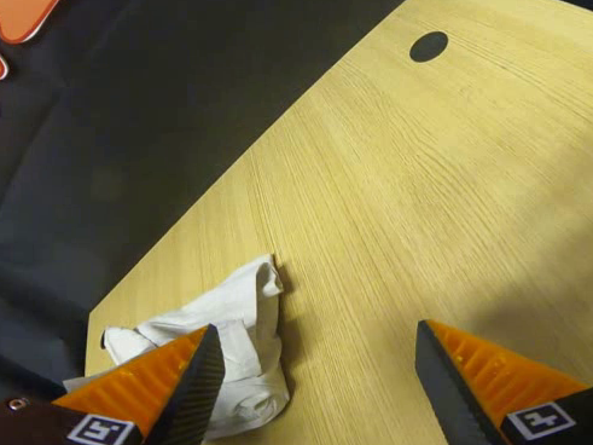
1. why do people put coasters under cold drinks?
They catch condensation so it doesn't leave water rings on the furniture.
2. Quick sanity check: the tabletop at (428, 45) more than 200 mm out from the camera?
Yes
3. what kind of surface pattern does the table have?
It has a light wood grain with fine streaks running along it.
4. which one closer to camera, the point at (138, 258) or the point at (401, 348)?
point at (401, 348)
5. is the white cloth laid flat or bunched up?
bunched up
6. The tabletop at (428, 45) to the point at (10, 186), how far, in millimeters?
676
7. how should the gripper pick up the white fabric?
Pinch a raised fold between the fingers and lift slowly so it doesn't snag or drag.
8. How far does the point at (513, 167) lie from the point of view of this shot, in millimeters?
268
